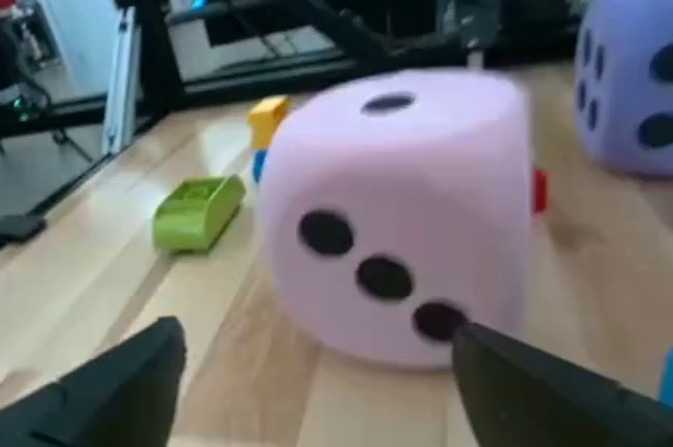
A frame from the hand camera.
If this camera image were flipped horizontally once, which side of the yellow block at (265, 115) would the pink die at (394, 206) be on: left or right?
Options: left | right
Answer:
left
If I'm facing the camera, should I look to my left or right of the pink die at (394, 206) to find the yellow block at (265, 115)?
Options: right | left
Answer:
right
Moving the pink die at (394, 206) and the yellow block at (265, 115) only sideways so that one eclipses the other as seen from the camera, which does the eclipsing, the pink die at (394, 206) or the yellow block at (265, 115)?
Options: the yellow block | the pink die
Answer:
the pink die
Towing the yellow block at (265, 115) and the pink die at (394, 206) away from the lens together, is the yellow block at (265, 115) the trailing one?
Options: no | yes
Answer:
no
